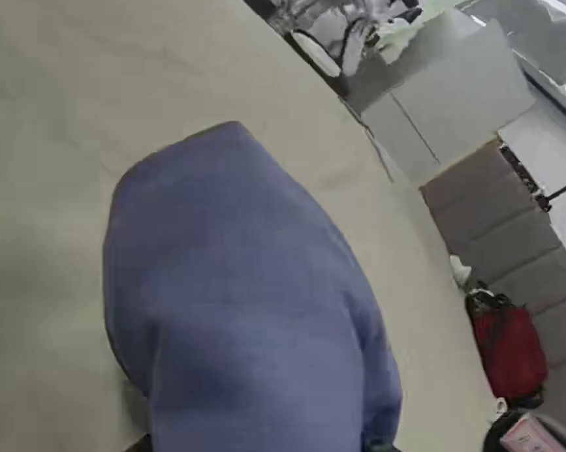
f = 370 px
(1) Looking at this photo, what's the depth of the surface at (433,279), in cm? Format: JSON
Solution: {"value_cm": 75.3}
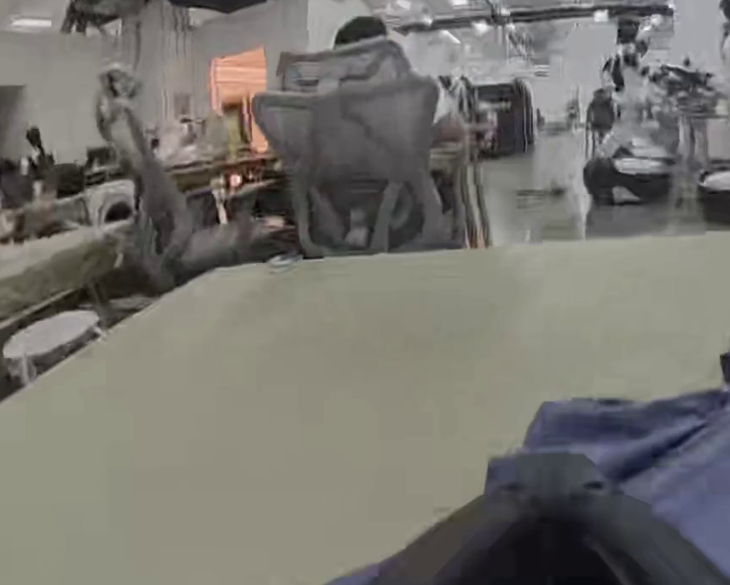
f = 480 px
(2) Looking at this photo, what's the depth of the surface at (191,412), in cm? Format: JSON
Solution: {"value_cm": 63.1}
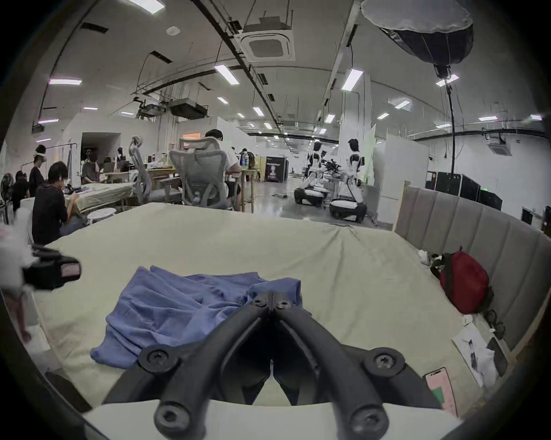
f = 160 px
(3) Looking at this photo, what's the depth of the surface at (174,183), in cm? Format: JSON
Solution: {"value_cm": 156.9}
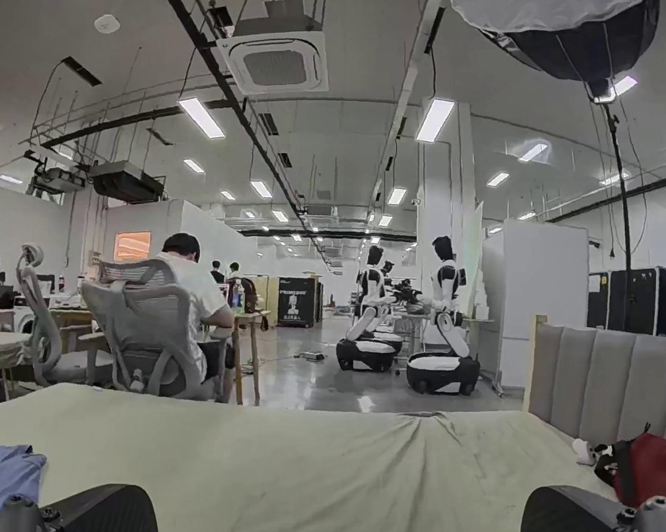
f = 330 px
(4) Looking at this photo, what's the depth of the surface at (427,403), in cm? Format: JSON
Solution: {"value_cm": 256.3}
